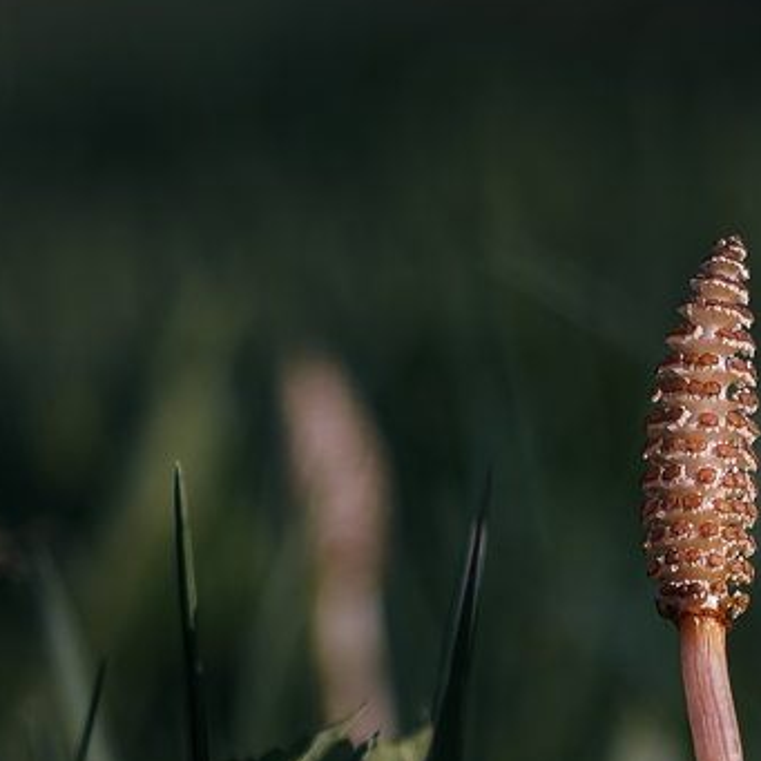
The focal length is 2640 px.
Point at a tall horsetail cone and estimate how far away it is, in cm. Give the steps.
Location: (704, 447)
Edges: (695, 612), (721, 242)
Size in the image = √((721 − 695)² + (612 − 242)²) = 371 px
Real size ≈ 2.9 cm
Depth = focal length × real size / size in the image = 2640 × 2.9 / 371 = 20.6 cm
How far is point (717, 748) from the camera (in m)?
0.211
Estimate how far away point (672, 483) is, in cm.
20.5
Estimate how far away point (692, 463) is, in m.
0.204
